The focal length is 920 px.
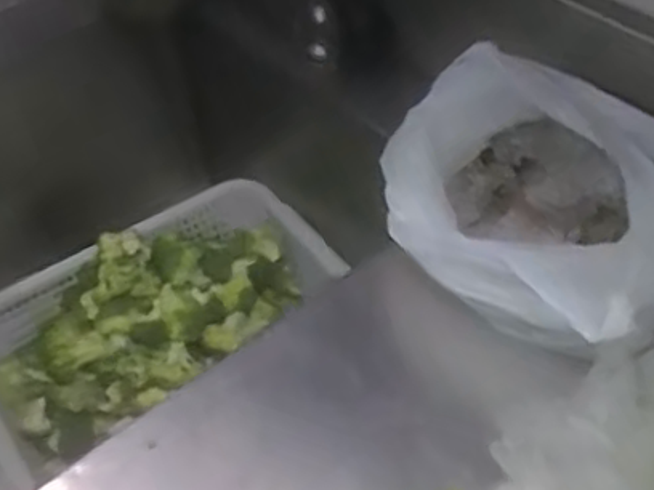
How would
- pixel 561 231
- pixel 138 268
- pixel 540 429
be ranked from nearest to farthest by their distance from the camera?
pixel 540 429
pixel 561 231
pixel 138 268

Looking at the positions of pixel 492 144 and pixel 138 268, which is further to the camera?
pixel 138 268

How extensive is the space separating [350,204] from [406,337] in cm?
73.3

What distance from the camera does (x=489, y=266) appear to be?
679mm

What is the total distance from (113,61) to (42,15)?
0.113 meters

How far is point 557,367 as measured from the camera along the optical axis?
2.452 feet

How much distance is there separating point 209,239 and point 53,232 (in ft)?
1.030

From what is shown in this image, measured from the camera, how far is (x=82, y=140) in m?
1.262

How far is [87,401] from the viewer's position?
3.612 feet

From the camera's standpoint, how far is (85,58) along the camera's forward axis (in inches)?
48.81

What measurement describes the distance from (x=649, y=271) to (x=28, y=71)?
2.632 ft

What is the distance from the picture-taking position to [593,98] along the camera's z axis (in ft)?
2.478

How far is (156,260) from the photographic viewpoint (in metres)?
1.195

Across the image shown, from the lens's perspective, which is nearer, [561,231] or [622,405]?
[622,405]

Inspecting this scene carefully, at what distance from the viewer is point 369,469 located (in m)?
0.668

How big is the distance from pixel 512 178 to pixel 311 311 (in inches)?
8.22

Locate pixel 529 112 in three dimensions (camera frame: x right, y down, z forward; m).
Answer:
(0.170, -0.111, 0.767)

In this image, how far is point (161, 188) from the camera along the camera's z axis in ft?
4.600

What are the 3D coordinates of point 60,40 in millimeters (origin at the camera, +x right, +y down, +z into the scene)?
(-351, -269, 1211)

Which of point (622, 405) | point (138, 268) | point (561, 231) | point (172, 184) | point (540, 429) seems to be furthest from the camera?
point (172, 184)

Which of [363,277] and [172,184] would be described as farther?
[172,184]

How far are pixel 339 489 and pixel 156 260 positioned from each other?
23.91 inches

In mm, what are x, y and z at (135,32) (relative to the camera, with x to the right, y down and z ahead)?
(-257, -285, 1231)
